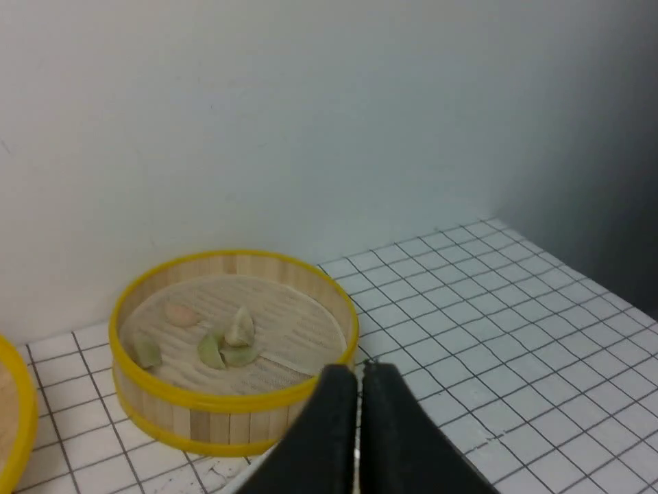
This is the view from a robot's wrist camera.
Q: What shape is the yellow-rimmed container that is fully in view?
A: It is round, like a short, wide cylinder.
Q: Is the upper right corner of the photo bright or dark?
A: Dark
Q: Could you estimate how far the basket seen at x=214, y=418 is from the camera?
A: About 55.2 cm.
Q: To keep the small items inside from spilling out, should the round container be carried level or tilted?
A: Level
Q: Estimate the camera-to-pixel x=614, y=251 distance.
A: About 136.9 cm.
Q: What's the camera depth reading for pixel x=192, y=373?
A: About 61.1 cm.
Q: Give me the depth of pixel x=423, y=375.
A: About 70.7 cm.
